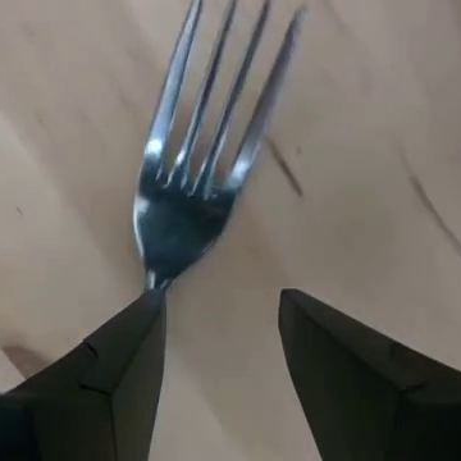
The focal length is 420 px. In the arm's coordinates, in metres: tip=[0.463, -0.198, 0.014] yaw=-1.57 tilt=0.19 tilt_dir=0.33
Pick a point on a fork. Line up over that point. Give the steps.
Fork: at (182, 224)
Where the gripper would land: (220, 287)
Error right in the picture ≈ -0.011 m
Error up in the picture ≈ 0.020 m
Picture right, in the arm's axes = (cos(yaw), sin(yaw)) = (cos(-1.57), sin(-1.57)) = (0.001, -1.000)
Picture up, in the arm's axes = (-sin(yaw), cos(yaw)) = (1.000, 0.001)
Move = error right × picture right + error up × picture up = -0.011 × (0.001, -1.000) + 0.020 × (1.000, 0.001) = (0.020, 0.011) m
Target = tip + move = (0.463, -0.198) + (0.020, 0.011) = (0.483, -0.187) m
Length of the move = √(0.020² + 0.011²) = 0.023 m
Lined up to begin with (within 0.02 m)? 0.023 ≥ 0.02, so no
